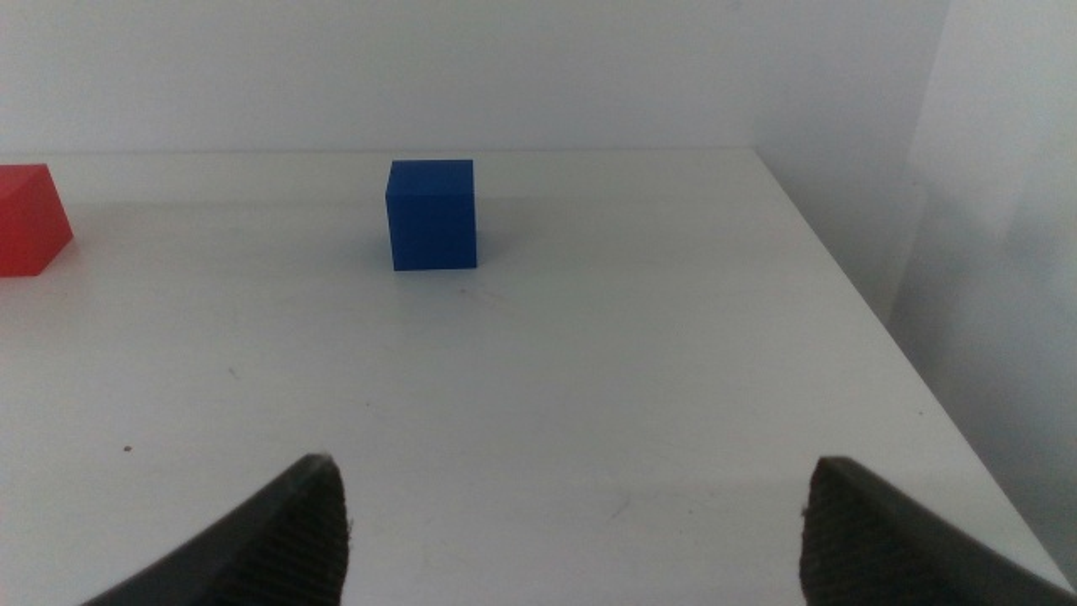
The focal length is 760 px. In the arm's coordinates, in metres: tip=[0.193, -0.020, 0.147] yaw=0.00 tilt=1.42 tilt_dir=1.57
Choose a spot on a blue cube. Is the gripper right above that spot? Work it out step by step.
Blue cube: pixel (431, 184)
Spot straight below the gripper: below the image
Error right in the image ≈ -0.070 m
Error up in the image ≈ 0.343 m
Image right, in the arm's axes = (cos(yaw), sin(yaw)) = (cos(0.00), sin(0.00)) = (1.000, 0.000)
Image up, in the arm's axes = (-sin(yaw), cos(yaw)) = (0.000, 1.000)
Move = error right * image right + error up * image up = -0.070 * (1.000, 0.000) + 0.343 * (0.000, 1.000) = (-0.070, 0.343) m
Goal = tip + move = (0.193, -0.020) + (-0.070, 0.343) = (0.123, 0.323) m
Length of the move = sqrt((-0.070)^2 + 0.343^2) = 0.350 m
Lined up (within 0.02 m)? 0.350 >= 0.02, so no
